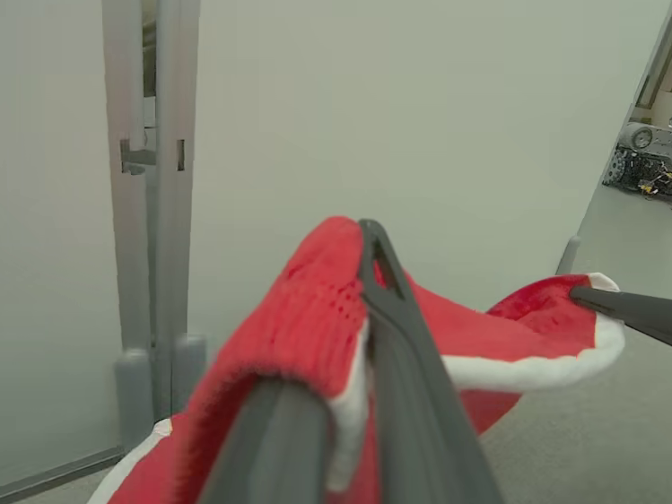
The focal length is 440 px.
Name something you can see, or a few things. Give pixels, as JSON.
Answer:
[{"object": "garment", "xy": [297, 324]}]

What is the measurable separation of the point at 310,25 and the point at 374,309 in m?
0.45

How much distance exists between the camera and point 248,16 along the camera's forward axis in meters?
0.41

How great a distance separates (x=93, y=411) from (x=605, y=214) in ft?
7.05

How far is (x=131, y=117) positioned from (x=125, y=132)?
0.053 ft

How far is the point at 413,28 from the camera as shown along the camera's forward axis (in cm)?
52.5

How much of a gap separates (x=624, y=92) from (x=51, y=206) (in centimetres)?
103.3

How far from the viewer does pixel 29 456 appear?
51.8cm

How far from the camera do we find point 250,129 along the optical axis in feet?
1.56

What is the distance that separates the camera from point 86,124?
38.5cm

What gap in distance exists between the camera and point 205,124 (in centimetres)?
44.6

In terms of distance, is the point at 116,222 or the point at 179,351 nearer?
the point at 116,222

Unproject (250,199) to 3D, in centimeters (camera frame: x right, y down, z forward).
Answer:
(-10.1, -6.3, 51.9)

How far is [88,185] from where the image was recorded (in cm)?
41.1

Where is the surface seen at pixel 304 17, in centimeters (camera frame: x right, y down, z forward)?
(-3.3, -25.2, 44.6)

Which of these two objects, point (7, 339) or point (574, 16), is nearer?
point (7, 339)

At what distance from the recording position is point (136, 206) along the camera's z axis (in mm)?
449

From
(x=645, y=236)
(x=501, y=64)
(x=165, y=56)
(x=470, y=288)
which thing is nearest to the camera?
(x=165, y=56)
